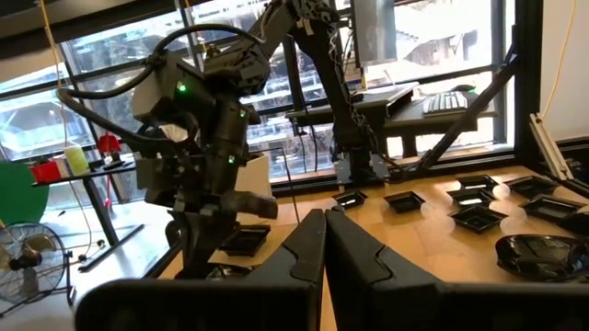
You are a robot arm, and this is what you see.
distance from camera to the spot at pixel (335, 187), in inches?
Somewhere near 29.6 in.
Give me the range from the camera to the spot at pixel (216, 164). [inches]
Roughly 12.9 in.
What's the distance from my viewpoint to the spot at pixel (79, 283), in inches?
81.3 in, roughly.
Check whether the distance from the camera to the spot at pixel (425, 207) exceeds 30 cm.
yes
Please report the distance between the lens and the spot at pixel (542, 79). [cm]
Its depth is about 67.5 cm.
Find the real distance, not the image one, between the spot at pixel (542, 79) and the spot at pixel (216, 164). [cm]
76.4 cm or so.
